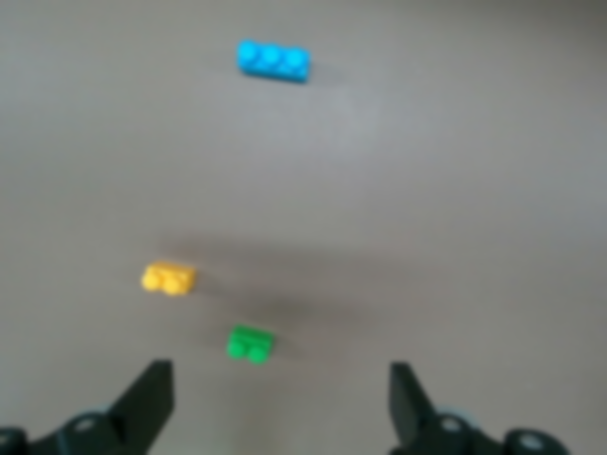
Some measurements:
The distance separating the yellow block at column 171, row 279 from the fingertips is 41.8 cm.
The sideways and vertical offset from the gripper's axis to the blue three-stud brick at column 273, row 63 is 3.4 cm left and 25.9 cm up.
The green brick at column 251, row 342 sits 41.6 cm from the gripper's fingertips.
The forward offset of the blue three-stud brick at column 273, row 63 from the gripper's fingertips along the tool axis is 35.0 cm.
